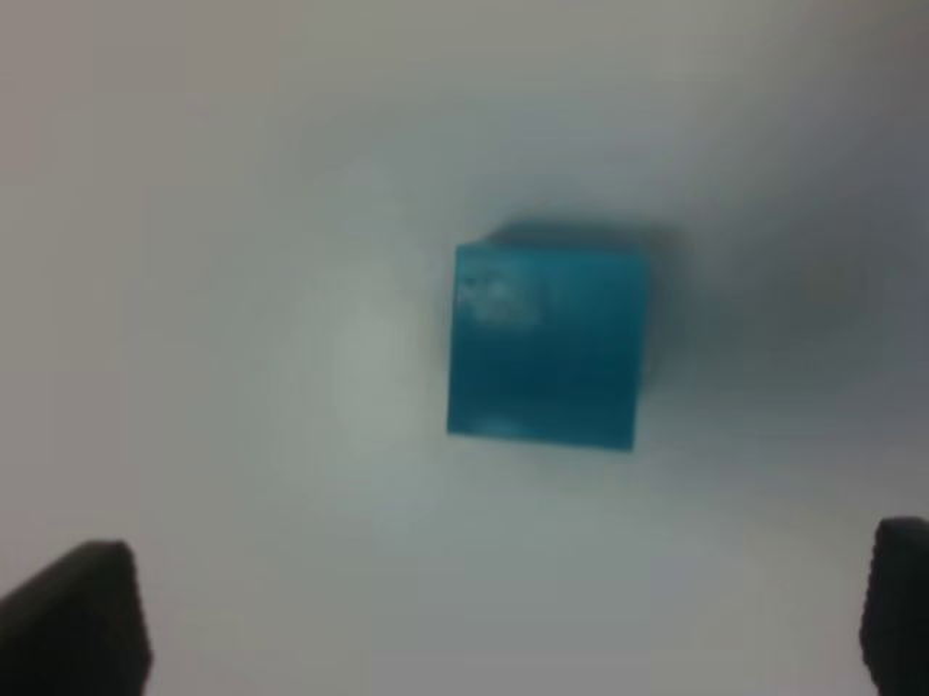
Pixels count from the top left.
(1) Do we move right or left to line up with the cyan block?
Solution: Right.
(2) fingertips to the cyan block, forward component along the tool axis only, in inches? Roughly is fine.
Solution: About 3 inches.
